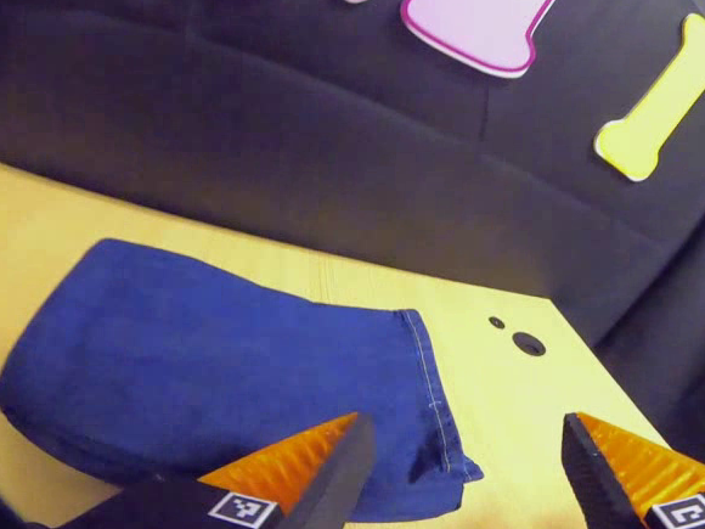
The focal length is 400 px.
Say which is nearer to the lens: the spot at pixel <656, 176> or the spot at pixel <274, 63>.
spot at pixel <274, 63>
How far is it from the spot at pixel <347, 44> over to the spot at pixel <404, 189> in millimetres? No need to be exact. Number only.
192
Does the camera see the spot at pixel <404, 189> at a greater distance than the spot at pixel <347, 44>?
Yep.
